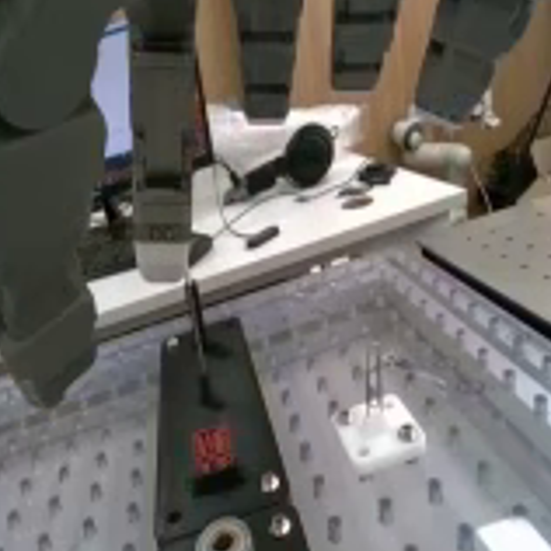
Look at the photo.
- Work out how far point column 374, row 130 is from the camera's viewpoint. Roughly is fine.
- 271 centimeters
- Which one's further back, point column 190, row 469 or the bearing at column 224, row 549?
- Point column 190, row 469
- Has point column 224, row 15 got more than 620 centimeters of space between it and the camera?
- No
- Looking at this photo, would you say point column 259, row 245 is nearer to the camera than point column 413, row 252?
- No
